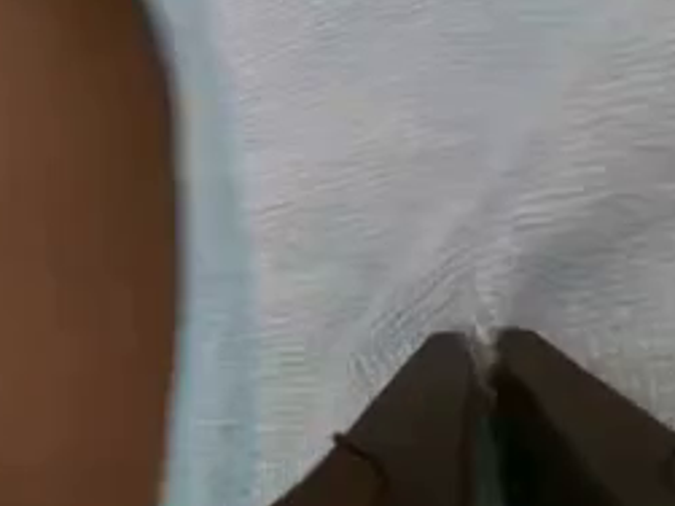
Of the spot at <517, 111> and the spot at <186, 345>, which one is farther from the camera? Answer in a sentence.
The more distant is the spot at <186, 345>.
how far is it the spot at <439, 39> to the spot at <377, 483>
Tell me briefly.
Looks like 9.0 centimeters.
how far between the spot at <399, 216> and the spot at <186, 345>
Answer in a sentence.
I get 4.4 centimeters.
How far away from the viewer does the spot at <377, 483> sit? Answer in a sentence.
Its depth is about 6.7 centimeters.
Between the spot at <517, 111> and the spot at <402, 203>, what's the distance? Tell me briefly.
Looks like 2.2 centimeters.
